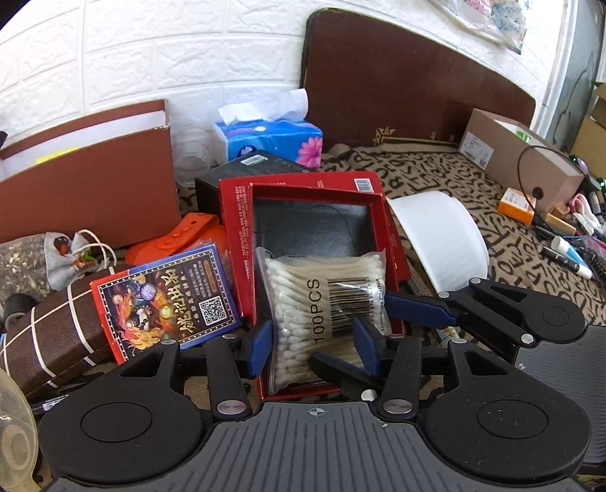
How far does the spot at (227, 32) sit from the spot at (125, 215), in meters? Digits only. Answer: 0.278
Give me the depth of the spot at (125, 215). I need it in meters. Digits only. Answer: 0.206
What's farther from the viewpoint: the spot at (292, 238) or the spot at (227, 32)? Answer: spot at (227, 32)
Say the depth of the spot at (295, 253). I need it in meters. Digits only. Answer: 0.180
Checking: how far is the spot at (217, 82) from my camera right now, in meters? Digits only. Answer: 0.322
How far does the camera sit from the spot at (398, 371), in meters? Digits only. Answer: 0.076
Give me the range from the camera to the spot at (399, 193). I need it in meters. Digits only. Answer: 0.370
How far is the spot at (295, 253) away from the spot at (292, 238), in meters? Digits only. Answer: 0.011
